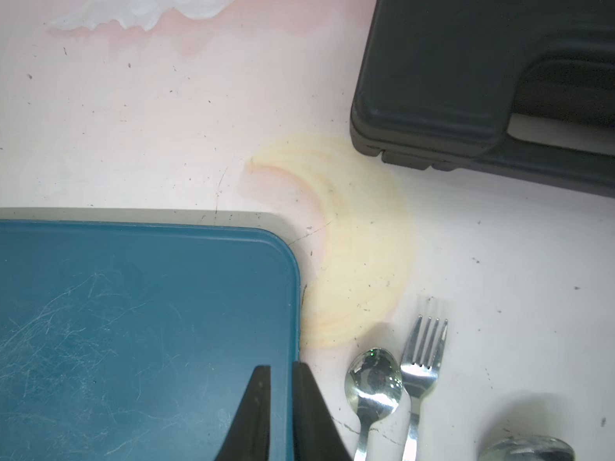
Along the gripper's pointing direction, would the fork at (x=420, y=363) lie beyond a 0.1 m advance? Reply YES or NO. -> NO
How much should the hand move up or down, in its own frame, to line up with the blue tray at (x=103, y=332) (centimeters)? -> 9.1 cm down
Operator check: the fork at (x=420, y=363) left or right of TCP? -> Right
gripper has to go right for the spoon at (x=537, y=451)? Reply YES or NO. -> YES
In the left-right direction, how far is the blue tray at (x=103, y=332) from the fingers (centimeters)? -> 15.5 cm to the left
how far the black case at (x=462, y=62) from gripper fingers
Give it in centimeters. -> 15.4 cm
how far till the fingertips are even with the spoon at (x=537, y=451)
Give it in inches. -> 0.7 in
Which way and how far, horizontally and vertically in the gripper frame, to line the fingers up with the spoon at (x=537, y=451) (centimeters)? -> 14.4 cm to the right / 8.0 cm down
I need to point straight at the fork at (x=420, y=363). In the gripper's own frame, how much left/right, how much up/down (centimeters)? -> 9.5 cm to the right / 6.5 cm down
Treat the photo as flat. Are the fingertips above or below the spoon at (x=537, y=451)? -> Above
